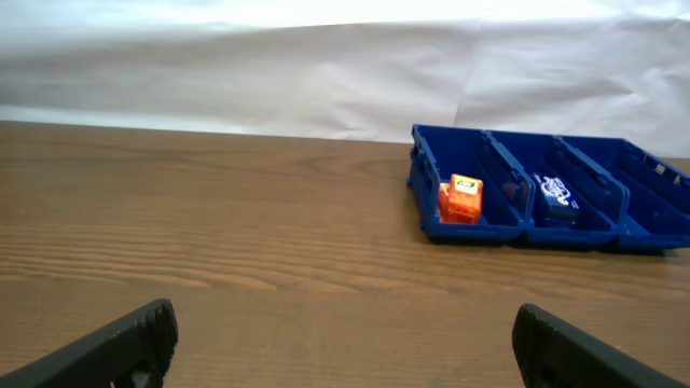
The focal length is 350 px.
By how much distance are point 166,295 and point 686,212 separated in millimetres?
546

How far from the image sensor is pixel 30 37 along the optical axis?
54.6 centimetres

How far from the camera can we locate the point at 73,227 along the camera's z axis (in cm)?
37.8

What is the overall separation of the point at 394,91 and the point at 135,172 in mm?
410

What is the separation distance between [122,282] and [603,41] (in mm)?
710

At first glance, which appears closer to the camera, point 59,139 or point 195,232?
point 195,232

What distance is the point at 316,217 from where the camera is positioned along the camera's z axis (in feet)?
1.40

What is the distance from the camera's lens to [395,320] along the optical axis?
0.30 meters

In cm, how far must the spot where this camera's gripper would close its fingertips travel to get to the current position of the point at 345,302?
23.1

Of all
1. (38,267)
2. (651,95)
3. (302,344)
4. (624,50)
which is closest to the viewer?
(302,344)

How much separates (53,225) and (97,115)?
12.15 inches

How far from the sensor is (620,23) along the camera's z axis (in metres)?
0.51

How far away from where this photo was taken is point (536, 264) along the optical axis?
0.38 metres

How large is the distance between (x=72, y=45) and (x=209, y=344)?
552 millimetres

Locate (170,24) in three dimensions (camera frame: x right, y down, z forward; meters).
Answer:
(-0.255, -0.262, 0.532)

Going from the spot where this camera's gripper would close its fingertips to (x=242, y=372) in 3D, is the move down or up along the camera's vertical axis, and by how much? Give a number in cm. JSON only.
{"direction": "down", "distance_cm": 9.5}

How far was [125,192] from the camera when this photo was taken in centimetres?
44.4

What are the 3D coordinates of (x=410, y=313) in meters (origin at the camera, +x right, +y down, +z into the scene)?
(0.065, 0.106, 0.312)

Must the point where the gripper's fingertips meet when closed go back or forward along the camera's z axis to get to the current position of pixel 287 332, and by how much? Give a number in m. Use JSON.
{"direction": "forward", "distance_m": 0.191}

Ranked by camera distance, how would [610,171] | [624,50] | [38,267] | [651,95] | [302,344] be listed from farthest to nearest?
1. [651,95]
2. [624,50]
3. [610,171]
4. [38,267]
5. [302,344]

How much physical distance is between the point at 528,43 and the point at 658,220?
11.77 inches

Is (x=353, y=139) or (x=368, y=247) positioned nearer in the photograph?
(x=368, y=247)

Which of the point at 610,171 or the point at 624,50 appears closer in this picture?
the point at 610,171

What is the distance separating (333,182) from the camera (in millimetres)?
499

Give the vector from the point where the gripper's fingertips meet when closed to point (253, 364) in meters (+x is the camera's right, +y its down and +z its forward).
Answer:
(-0.063, 0.092, 0.166)

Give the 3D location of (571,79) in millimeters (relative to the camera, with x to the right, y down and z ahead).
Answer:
(378, -187, 558)

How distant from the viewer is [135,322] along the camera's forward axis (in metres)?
0.08
